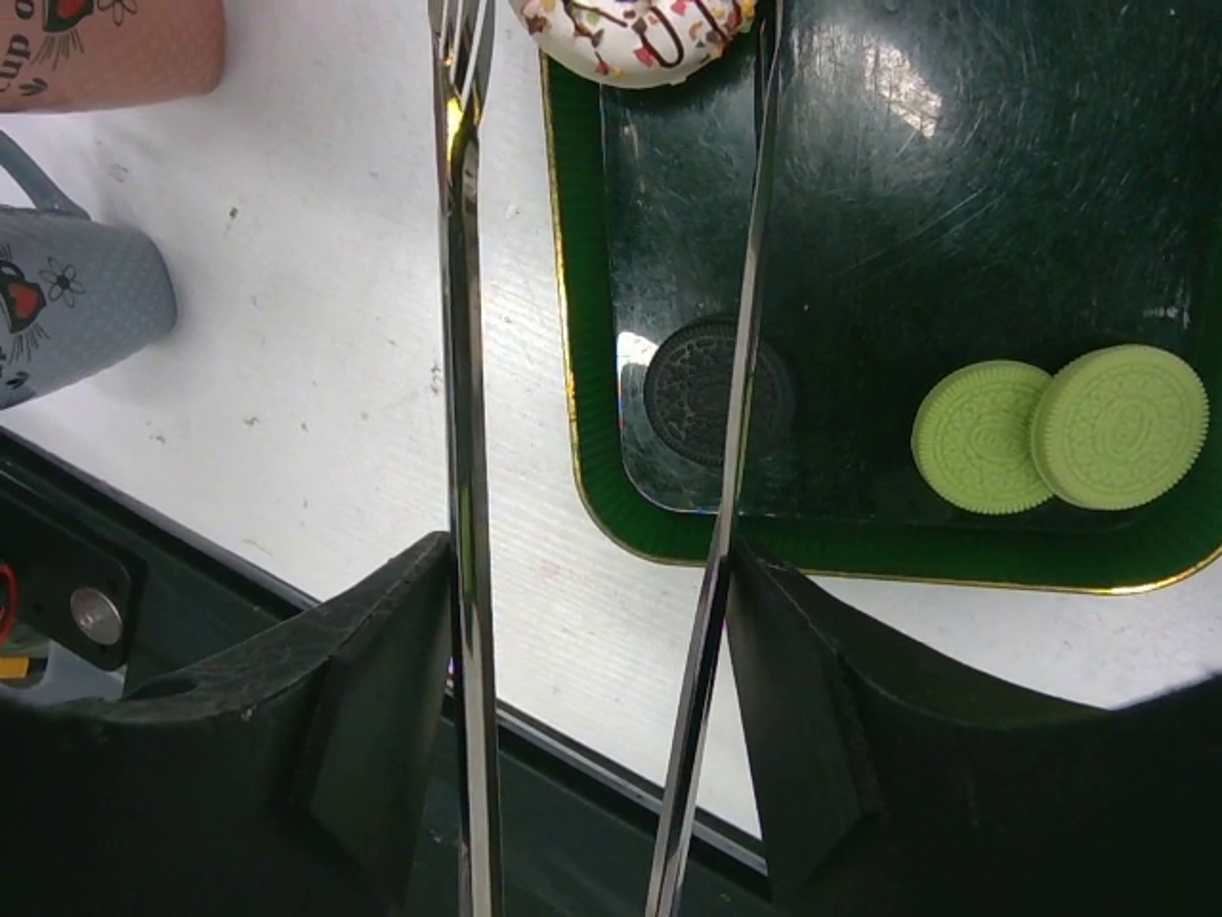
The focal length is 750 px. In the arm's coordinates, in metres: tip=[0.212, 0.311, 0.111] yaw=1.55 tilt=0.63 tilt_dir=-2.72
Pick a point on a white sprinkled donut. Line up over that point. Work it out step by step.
White sprinkled donut: at (621, 42)
Going straight down, the gripper lands at: (683, 435)
Gap right in the image ~ -0.012 m
Gap up in the image ~ 0.102 m
Image right, in the arm's axes = (cos(yaw), sin(yaw)) = (cos(1.55), sin(1.55)) = (0.021, 1.000)
Image up, in the arm's axes = (-sin(yaw), cos(yaw)) = (-1.000, 0.021)
Move = gap right * image right + gap up * image up = -0.012 * (0.021, 1.000) + 0.102 * (-1.000, 0.021) = (-0.102, -0.010) m
Target = tip + move = (0.212, 0.311) + (-0.102, -0.010) = (0.110, 0.301) m
Length of the move = sqrt((-0.102)**2 + (-0.010)**2) = 0.102 m
Lined up before the move (within 0.02 m)? 0.102 >= 0.02, so no
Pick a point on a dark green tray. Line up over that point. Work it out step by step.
Dark green tray: at (1016, 205)
Going straight down, the gripper lands at: (683, 435)
Gap right in the image ~ 0.085 m
Gap up in the image ~ 0.068 m
Image right, in the arm's axes = (cos(yaw), sin(yaw)) = (cos(1.55), sin(1.55)) = (0.021, 1.000)
Image up, in the arm's axes = (-sin(yaw), cos(yaw)) = (-1.000, 0.021)
Move = gap right * image right + gap up * image up = 0.085 * (0.021, 1.000) + 0.068 * (-1.000, 0.021) = (-0.066, 0.086) m
Target = tip + move = (0.212, 0.311) + (-0.066, 0.086) = (0.146, 0.397) m
Length of the move = sqrt((-0.066)**2 + 0.086**2) = 0.108 m
Lined up before the move (within 0.02 m)? 0.108 >= 0.02, so no
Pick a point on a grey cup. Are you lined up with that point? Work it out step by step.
Grey cup: at (86, 295)
Going straight down, the gripper lands at: (683, 435)
Gap right in the image ~ -0.196 m
Gap up in the image ~ 0.038 m
Image right, in the arm's axes = (cos(yaw), sin(yaw)) = (cos(1.55), sin(1.55)) = (0.021, 1.000)
Image up, in the arm's axes = (-sin(yaw), cos(yaw)) = (-1.000, 0.021)
Move = gap right * image right + gap up * image up = -0.196 * (0.021, 1.000) + 0.038 * (-1.000, 0.021) = (-0.042, -0.195) m
Target = tip + move = (0.212, 0.311) + (-0.042, -0.195) = (0.170, 0.116) m
Length of the move = sqrt((-0.042)**2 + (-0.195)**2) = 0.199 m
Lined up (within 0.02 m)? 0.199 >= 0.02, so no
